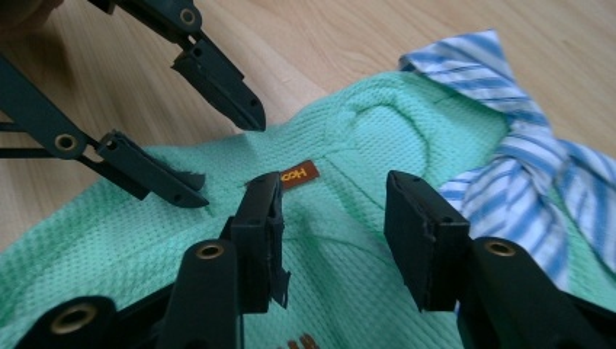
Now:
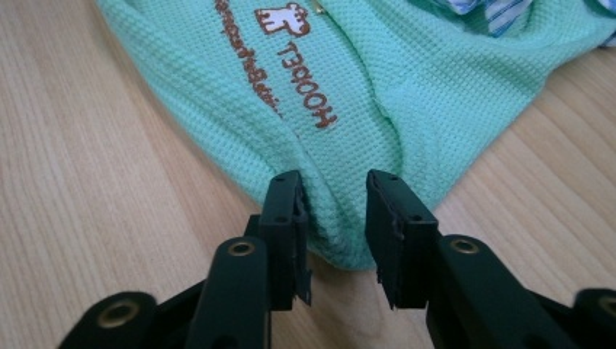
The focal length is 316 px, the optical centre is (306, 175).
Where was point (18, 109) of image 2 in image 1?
out of view
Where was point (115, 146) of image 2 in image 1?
out of view
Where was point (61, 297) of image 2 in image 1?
out of view
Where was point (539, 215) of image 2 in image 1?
out of view
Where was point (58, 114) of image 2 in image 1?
out of view
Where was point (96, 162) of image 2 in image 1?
out of view
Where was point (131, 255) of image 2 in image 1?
out of view
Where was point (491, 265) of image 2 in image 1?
on the gripper
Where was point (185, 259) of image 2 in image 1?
out of view
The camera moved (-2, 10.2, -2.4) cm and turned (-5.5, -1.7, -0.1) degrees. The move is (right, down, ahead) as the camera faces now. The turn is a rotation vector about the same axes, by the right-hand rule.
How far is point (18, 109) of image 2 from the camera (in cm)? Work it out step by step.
Same point in image 1: out of view, so can't triangulate
Estimated depth ≈ 12.4 cm
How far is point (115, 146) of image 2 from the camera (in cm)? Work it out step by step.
Same point in image 1: out of view, so can't triangulate
Estimated depth ≈ 12.1 cm
